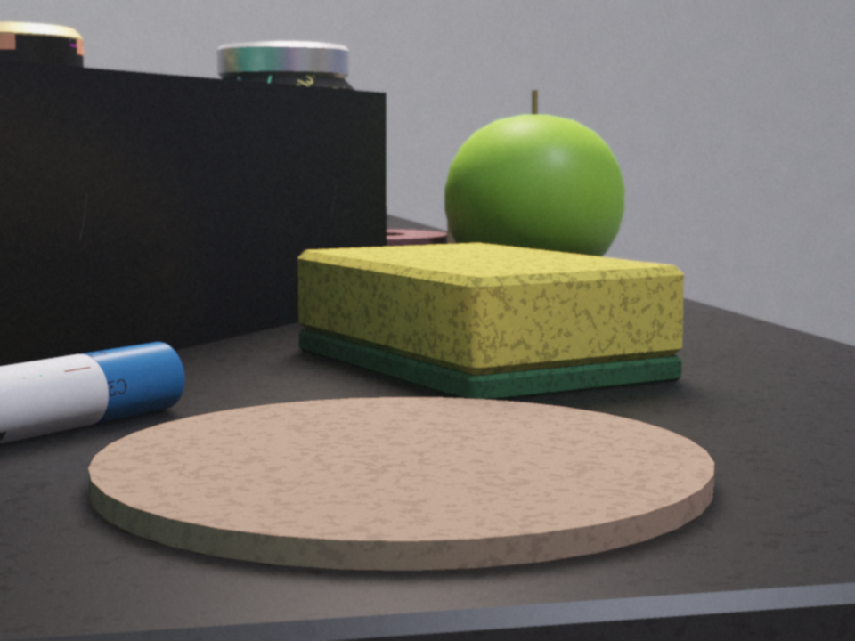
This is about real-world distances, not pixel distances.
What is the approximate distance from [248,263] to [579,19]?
10.831 ft

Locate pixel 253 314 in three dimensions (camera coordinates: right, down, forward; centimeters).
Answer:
(-5.3, -0.2, 40.7)

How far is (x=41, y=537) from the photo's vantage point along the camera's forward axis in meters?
0.19

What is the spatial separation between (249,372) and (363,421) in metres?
0.09

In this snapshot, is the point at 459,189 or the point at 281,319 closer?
the point at 281,319

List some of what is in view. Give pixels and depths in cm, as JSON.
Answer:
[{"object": "sponge", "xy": [492, 318], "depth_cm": 29.3}]

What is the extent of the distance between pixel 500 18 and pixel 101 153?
3.20 m

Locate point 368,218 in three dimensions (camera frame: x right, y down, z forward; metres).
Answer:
(-0.021, -0.036, 0.472)

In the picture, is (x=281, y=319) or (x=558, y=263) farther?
(x=281, y=319)

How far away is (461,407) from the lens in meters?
0.27

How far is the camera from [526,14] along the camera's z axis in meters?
3.49

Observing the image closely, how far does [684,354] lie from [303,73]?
0.30 metres

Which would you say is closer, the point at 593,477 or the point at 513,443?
the point at 593,477

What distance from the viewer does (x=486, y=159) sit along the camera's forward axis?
531 mm

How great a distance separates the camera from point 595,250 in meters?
0.54

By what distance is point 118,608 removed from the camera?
0.536 feet

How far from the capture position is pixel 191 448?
9.14 inches

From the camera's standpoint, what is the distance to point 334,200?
449 mm
